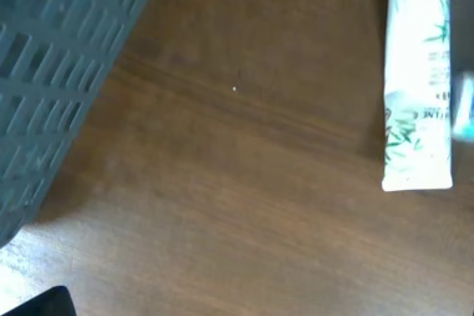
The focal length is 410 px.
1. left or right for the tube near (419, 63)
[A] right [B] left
A
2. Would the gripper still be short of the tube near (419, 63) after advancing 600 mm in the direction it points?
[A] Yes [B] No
B
